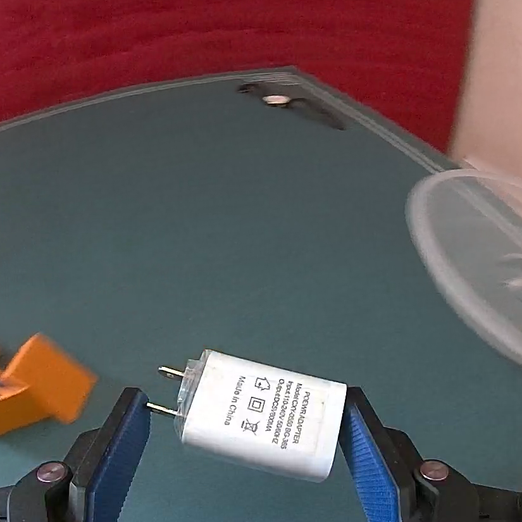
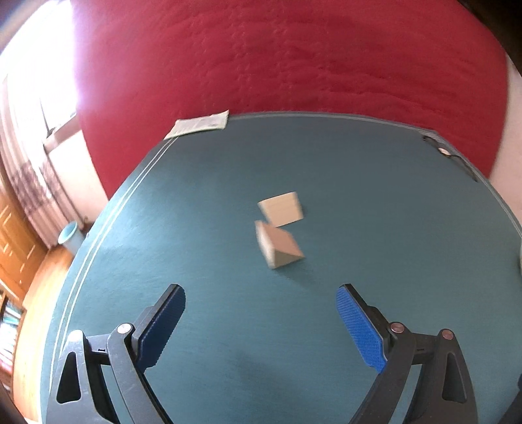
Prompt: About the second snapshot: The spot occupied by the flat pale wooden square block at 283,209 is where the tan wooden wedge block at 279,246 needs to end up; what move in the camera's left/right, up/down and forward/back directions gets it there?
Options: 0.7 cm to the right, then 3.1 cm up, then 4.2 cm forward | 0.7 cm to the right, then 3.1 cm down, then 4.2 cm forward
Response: 0.7 cm to the right, then 3.1 cm up, then 4.2 cm forward

